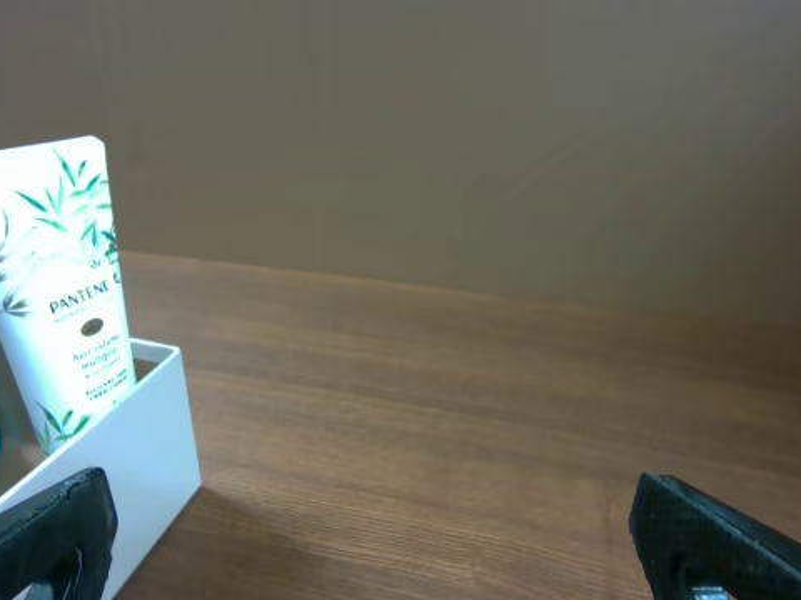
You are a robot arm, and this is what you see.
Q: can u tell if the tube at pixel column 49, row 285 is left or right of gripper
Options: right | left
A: left
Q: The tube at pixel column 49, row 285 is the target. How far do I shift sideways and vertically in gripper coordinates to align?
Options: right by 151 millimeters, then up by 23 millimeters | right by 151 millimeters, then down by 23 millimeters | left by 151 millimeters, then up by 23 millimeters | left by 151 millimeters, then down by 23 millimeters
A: left by 151 millimeters, then down by 23 millimeters
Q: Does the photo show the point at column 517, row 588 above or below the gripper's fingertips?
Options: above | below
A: below
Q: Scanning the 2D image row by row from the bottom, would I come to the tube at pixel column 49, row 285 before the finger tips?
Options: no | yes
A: no
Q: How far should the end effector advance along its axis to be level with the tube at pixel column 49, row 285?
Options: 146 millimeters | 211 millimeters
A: 146 millimeters
